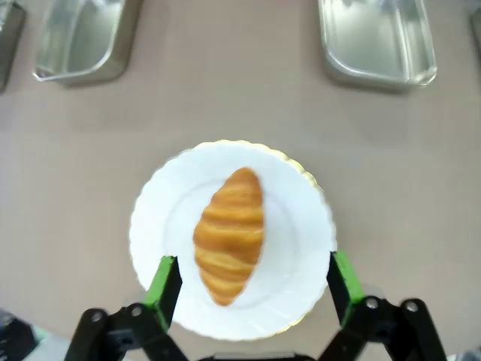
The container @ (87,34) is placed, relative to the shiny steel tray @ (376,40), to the left in this shot.
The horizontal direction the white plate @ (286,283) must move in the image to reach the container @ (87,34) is left.
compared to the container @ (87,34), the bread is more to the right in this shot.
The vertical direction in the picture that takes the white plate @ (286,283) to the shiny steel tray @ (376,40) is up.
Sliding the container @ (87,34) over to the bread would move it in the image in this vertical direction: down.
